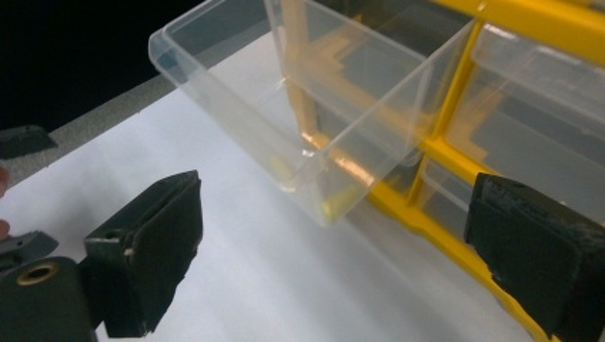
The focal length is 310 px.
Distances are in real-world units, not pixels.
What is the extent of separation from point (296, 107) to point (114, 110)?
1202 mm

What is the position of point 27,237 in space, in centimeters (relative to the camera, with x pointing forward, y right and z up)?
(20.0, -17.8, -4.3)

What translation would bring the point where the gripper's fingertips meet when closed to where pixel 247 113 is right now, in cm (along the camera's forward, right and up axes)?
(0.7, -3.0, 2.9)

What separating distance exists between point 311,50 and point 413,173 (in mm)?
117

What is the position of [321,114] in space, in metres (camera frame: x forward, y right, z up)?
(0.291, 0.019, 0.052)

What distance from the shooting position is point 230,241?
0.305 m

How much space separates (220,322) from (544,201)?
10.40 inches

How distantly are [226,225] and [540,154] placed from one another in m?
0.262

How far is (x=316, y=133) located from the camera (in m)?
0.324

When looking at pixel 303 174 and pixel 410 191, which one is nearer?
pixel 303 174

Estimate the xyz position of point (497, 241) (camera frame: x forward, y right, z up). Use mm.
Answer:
(78, 50, -18)

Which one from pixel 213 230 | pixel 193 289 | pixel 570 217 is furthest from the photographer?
pixel 213 230

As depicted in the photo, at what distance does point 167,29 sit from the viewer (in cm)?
16.1

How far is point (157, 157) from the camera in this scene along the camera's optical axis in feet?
1.226

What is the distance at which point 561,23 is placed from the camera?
0.348ft

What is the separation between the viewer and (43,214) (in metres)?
0.350

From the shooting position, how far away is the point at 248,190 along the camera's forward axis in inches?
13.11

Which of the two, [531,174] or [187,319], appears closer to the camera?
[531,174]

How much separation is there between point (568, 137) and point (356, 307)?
0.194 m

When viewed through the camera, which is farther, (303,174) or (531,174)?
(531,174)

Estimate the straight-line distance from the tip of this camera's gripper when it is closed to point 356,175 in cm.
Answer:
3.4

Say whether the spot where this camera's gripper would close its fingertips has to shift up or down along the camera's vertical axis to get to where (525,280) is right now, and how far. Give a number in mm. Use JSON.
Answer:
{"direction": "down", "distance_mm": 19}

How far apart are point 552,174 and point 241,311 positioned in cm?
24.4

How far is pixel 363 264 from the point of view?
27.8 cm

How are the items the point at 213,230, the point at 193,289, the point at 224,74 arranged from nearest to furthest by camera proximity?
1. the point at 224,74
2. the point at 193,289
3. the point at 213,230

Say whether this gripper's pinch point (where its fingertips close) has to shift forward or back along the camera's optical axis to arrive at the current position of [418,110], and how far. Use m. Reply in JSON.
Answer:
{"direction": "forward", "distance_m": 0.038}

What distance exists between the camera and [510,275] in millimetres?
75
